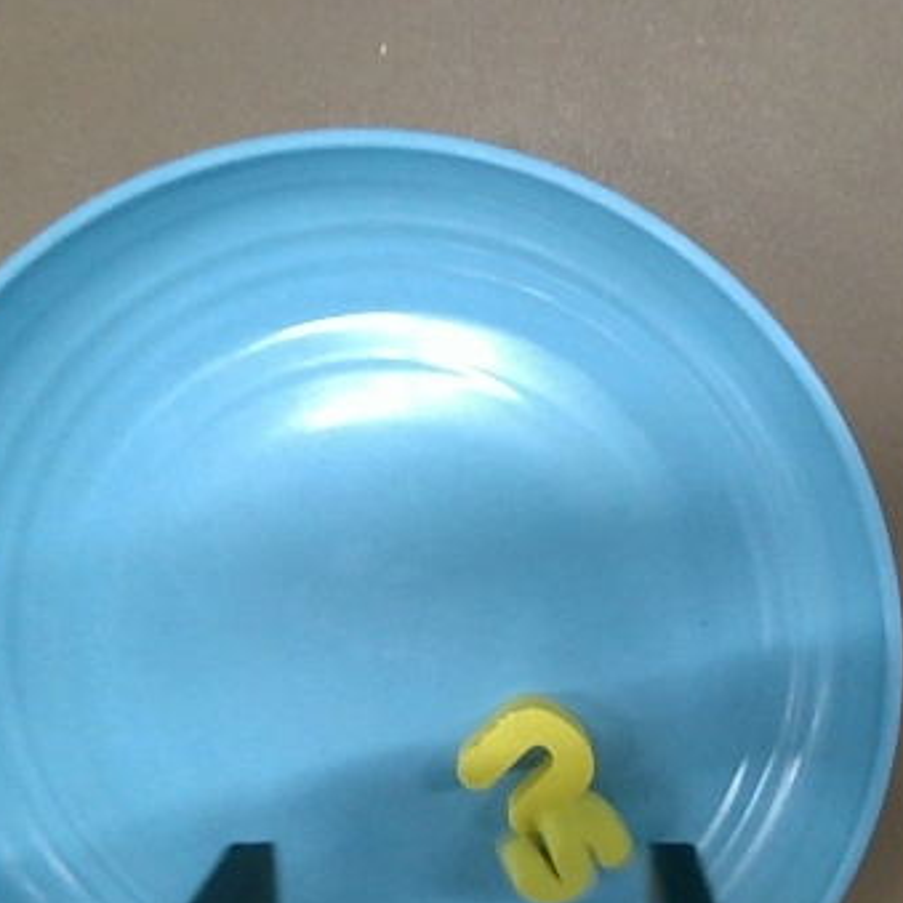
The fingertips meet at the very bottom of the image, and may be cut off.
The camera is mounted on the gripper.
### Please state the horizontal and vertical adjustment that aligns the gripper's axis with the blue plate at column 347, row 438. In millimetres, please. Format: JSON Use signs: + is right and down.
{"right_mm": -25, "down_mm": -71}

### After a 70 mm push forward along its pointing axis, is the end effector still shy of the blue plate at column 347, row 438? Format: JSON
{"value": false}

